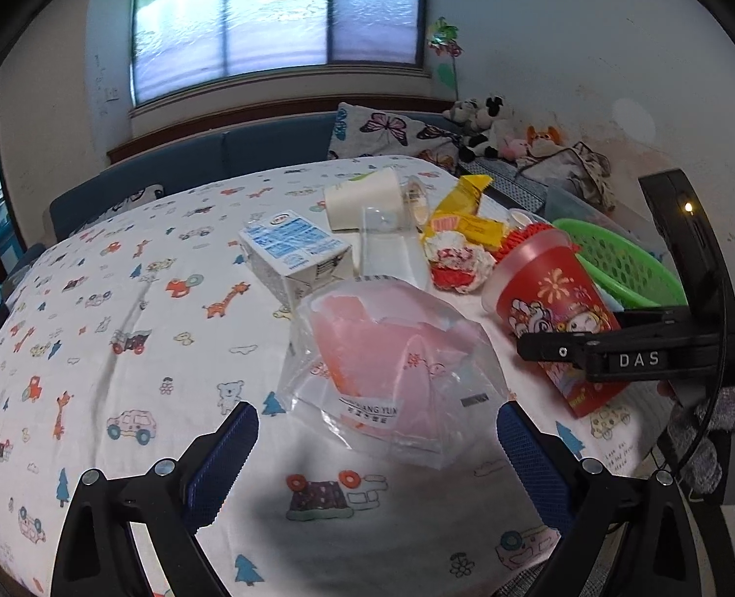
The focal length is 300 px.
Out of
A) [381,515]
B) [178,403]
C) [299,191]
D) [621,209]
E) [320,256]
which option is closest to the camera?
[381,515]

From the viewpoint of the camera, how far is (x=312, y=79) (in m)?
1.549

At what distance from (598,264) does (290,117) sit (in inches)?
50.95

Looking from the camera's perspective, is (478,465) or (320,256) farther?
(320,256)

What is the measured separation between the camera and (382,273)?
28.2 centimetres

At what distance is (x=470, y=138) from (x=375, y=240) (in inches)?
51.27

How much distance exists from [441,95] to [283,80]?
1.024m

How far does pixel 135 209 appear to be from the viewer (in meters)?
0.487

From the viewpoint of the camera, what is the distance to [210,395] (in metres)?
0.179

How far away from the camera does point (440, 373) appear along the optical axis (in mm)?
152

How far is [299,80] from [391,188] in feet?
6.013

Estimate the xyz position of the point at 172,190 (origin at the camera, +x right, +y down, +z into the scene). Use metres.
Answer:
(-0.868, -0.497, 1.082)

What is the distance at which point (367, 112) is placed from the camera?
1125mm

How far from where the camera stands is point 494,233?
278 millimetres

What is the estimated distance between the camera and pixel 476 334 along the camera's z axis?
0.501ft

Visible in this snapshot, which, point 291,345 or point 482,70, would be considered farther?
point 482,70

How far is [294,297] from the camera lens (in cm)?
22.8

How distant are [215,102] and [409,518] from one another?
2134 mm

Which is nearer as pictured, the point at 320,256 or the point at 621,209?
the point at 320,256

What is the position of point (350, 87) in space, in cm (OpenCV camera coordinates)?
(-12.1, -140.2, 164.9)

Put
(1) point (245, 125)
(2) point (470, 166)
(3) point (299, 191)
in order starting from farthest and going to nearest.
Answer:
(2) point (470, 166) > (1) point (245, 125) > (3) point (299, 191)

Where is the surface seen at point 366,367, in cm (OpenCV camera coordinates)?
(-0.1, 3.8, 16.3)

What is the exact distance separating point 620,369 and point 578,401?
57mm
